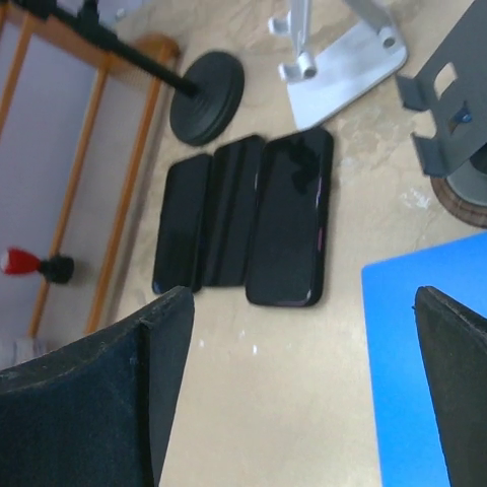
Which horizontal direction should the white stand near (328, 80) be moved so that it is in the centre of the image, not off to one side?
left
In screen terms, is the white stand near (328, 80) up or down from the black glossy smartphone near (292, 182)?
up
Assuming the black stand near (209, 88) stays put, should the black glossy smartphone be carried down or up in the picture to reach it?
up
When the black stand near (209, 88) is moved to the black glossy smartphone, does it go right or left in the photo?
right
